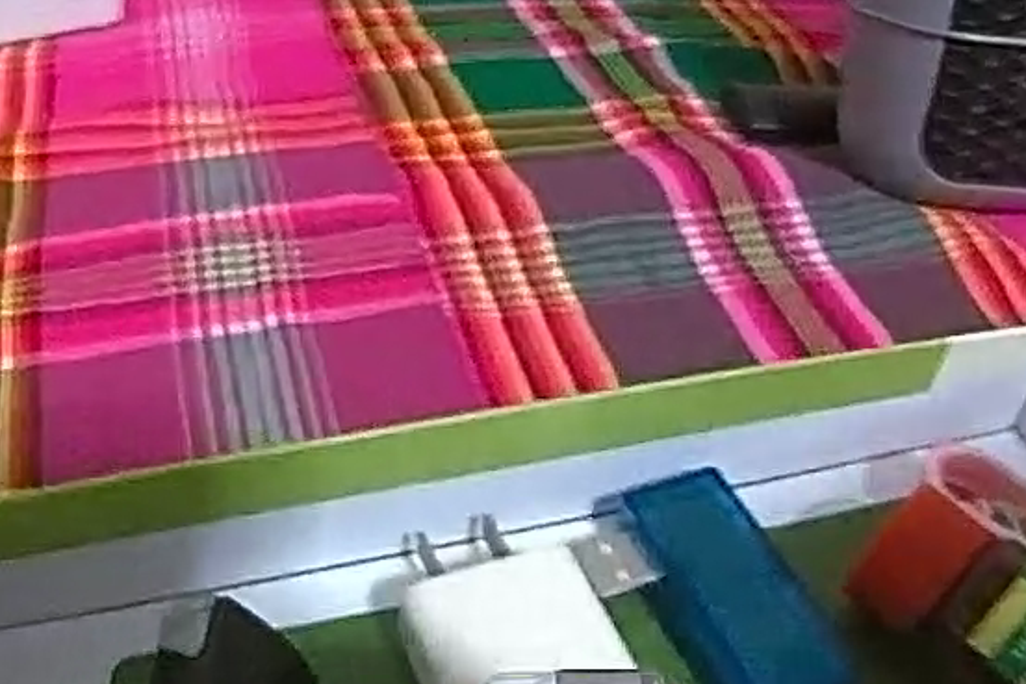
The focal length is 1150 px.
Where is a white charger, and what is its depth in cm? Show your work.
Location: (501, 634)
Edge pixels: (402, 641), (590, 583)
Apparent size = √((590 - 402)² + (641 - 583)²) = 197 px
True size ≈ 3.3 cm
Depth = focal length · true size / apparent size = 1150 · 3.3 / 197 = 19.3 cm
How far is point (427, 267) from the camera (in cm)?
27.9
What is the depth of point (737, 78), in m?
0.364
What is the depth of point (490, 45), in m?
0.365
